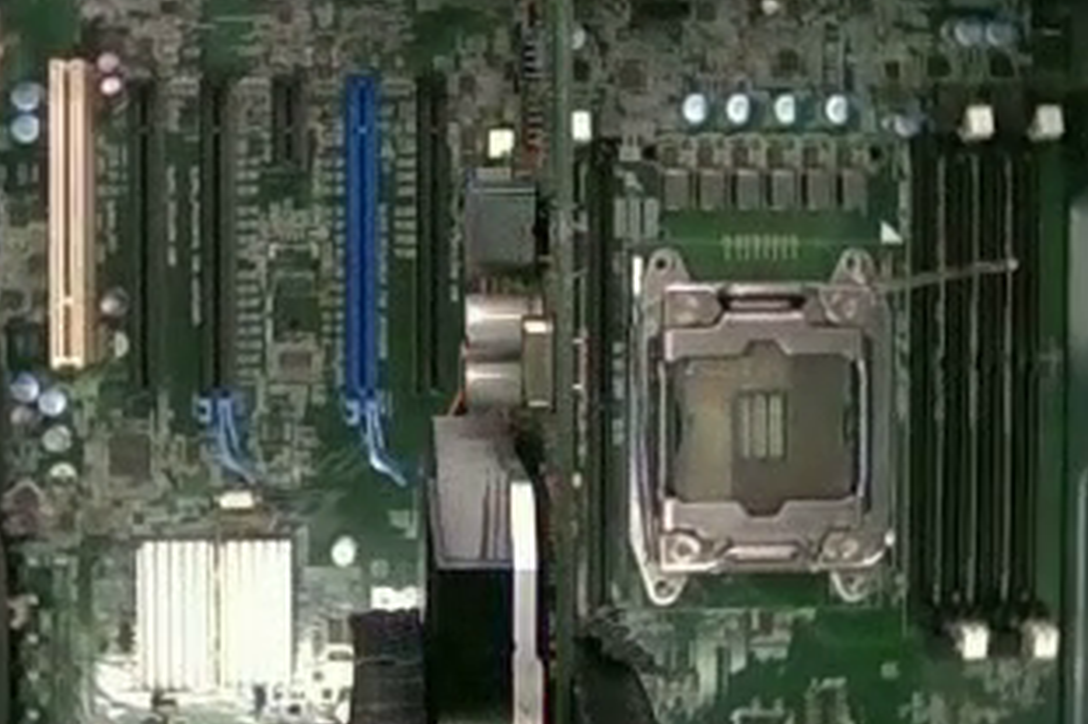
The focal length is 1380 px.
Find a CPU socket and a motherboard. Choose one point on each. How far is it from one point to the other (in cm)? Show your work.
CPU socket: pixel (760, 375), depth ≈ 39.8 cm
Motherboard: pixel (295, 197), depth ≈ 39.7 cm
Gap across the image ≈ 14.4 cm
Depth gap = 39.8 - 39.7 = 0.1 cm
Straight-line distance = √(gap across the image² + depth gap²) = √(14.4² + 0.1²) = 14.4 cm
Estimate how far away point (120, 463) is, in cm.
39.5
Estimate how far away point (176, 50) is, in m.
0.396
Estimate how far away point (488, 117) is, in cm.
39.8
